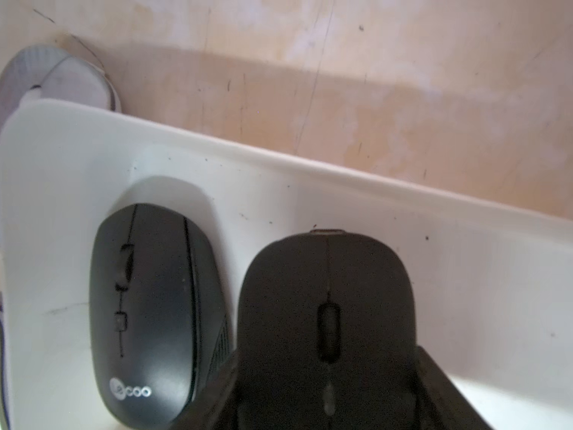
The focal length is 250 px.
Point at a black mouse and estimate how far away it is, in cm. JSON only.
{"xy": [159, 332], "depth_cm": 9.8}
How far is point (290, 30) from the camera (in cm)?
10.1
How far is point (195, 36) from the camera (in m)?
0.110
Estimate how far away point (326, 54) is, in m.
0.100
